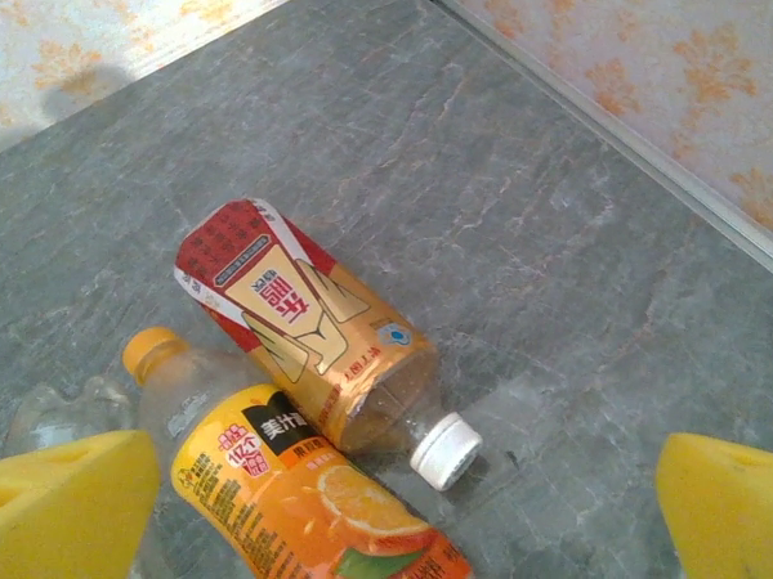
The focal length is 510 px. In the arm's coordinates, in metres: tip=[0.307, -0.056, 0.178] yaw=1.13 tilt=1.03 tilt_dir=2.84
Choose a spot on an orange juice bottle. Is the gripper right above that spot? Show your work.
Orange juice bottle: at (311, 488)
Where the gripper would land: (488, 527)
Offset right in the image ≈ -0.063 m
Offset up in the image ≈ 0.011 m
Image right, in the arm's axes = (cos(yaw), sin(yaw)) = (cos(1.13), sin(1.13)) = (0.427, 0.904)
Image up, in the arm's axes = (-sin(yaw), cos(yaw)) = (-0.904, 0.427)
Move = offset right × image right + offset up × image up = -0.063 × (0.427, 0.904) + 0.011 × (-0.904, 0.427) = (-0.037, -0.052) m
New position = tip + move = (0.307, -0.056) + (-0.037, -0.052) = (0.270, -0.108) m
Length of the move = √((-0.037)² + (-0.052)²) = 0.064 m
Lined up (within 0.02 m)? 0.064 ≥ 0.02, so no
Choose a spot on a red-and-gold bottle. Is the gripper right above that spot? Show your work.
Red-and-gold bottle: at (304, 328)
Where the gripper would land: (488, 527)
Offset right in the image ≈ -0.069 m
Offset up in the image ≈ 0.077 m
Image right, in the arm's axes = (cos(yaw), sin(yaw)) = (cos(1.13), sin(1.13)) = (0.427, 0.904)
Image up, in the arm's axes = (-sin(yaw), cos(yaw)) = (-0.904, 0.427)
Move = offset right × image right + offset up × image up = -0.069 × (0.427, 0.904) + 0.077 × (-0.904, 0.427) = (-0.099, -0.029) m
New position = tip + move = (0.307, -0.056) + (-0.099, -0.029) = (0.208, -0.085) m
Length of the move = √((-0.099)² + (-0.029)²) = 0.103 m
Lined up (within 0.02 m)? 0.103 ≥ 0.02, so no
